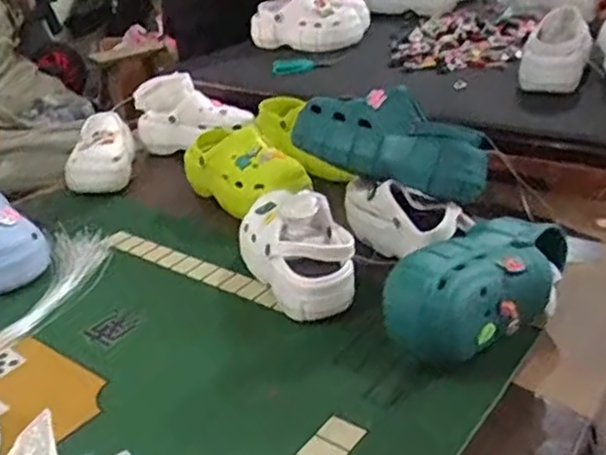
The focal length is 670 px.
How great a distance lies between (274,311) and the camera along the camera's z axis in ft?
2.696

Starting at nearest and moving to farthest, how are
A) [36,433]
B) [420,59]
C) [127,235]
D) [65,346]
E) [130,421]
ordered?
1. [36,433]
2. [130,421]
3. [65,346]
4. [127,235]
5. [420,59]

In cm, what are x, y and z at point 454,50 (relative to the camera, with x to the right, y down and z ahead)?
(33.4, -39.0, 147.1)

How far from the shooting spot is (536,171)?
109.9 centimetres

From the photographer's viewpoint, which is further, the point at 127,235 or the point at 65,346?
the point at 127,235

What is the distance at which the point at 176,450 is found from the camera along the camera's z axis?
2.289ft

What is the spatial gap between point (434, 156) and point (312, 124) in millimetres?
171

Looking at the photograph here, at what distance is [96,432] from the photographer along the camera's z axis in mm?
716

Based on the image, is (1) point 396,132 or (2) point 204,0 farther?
(2) point 204,0

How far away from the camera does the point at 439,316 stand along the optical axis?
0.647 meters

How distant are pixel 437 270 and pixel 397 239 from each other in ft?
0.758

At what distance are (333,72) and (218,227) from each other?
629 millimetres

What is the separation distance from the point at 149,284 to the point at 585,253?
2.045ft

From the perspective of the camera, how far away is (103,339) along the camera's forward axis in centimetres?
81.2

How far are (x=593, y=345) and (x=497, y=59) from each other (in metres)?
0.661

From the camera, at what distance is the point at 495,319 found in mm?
670

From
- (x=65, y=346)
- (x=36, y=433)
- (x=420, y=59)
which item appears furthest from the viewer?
(x=420, y=59)

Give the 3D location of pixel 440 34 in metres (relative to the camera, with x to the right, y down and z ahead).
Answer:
(0.320, -0.447, 1.548)

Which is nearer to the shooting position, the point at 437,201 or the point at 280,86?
the point at 437,201

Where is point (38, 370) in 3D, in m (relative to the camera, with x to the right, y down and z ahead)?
(-0.302, 0.163, 0.757)

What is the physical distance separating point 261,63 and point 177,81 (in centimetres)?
44.0

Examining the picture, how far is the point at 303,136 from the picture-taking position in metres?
0.915

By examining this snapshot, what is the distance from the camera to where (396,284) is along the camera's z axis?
64.8 centimetres
